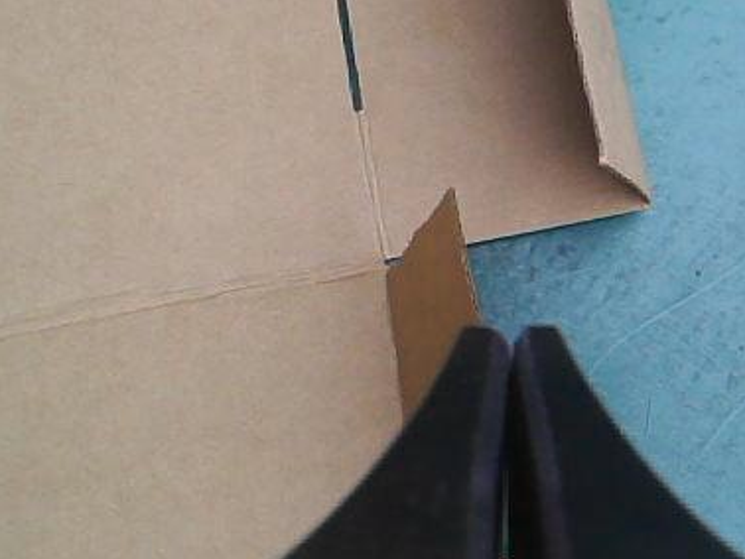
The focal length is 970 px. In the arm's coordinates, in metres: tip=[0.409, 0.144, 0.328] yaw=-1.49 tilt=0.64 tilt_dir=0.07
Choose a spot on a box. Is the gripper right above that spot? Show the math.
Box: pixel (107, 50)
Where the gripper would land: (489, 410)
Offset right in the picture ≈ -0.156 m
Offset up in the picture ≈ 0.137 m
Picture right, in the arm's axes = (cos(yaw), sin(yaw)) = (cos(-1.49), sin(-1.49)) = (0.081, -0.997)
Picture up, in the arm's axes = (-sin(yaw), cos(yaw)) = (0.997, 0.081)
Move = offset right * picture right + offset up * picture up = -0.156 * (0.081, -0.997) + 0.137 * (0.997, 0.081) = (0.124, 0.167) m
New position = tip + move = (0.409, 0.144) + (0.124, 0.167) = (0.533, 0.311) m
Distance to move = sqrt(0.124^2 + 0.167^2) = 0.208 m
Lined up (within 0.02 m)? 0.208 >= 0.02, so no
